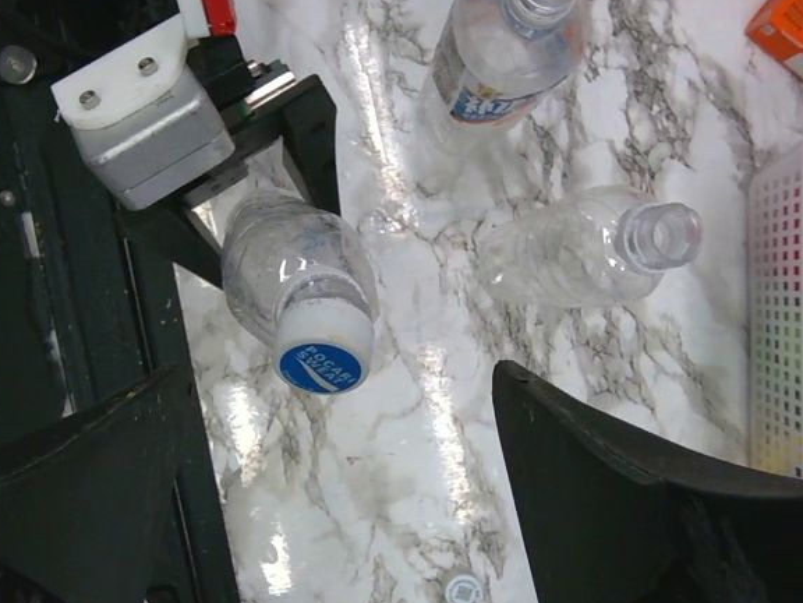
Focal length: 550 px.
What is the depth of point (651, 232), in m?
0.230
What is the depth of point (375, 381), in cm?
43.2
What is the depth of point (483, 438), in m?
0.435
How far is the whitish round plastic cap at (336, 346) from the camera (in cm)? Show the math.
Actual size ≈ 2.8 cm
Opposite edges: (277, 340), (371, 351)
Size in the image = √((371 - 277)² + (351 - 340)²) = 95 px
Depth = focal length × actual size / size in the image = 550 × 2.8 / 95 = 16.2 cm
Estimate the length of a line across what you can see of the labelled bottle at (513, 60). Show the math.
Actual size ≈ 6.9 cm
Opposite edges: (442, 36), (563, 78)
Size in the image = √((563 - 442)² + (78 - 36)²) = 128 px
